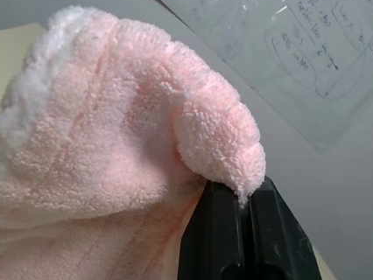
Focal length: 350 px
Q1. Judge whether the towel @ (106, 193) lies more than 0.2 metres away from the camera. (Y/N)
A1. N.

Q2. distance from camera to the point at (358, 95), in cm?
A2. About 131.7 centimetres.

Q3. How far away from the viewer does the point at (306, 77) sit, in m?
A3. Depth: 1.276 metres.

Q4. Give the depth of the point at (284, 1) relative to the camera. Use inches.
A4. The camera is 45.9 inches from the point at (284, 1).

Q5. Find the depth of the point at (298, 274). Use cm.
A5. Somewhere near 7.3 centimetres.

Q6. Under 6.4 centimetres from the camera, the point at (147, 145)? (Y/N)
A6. N.

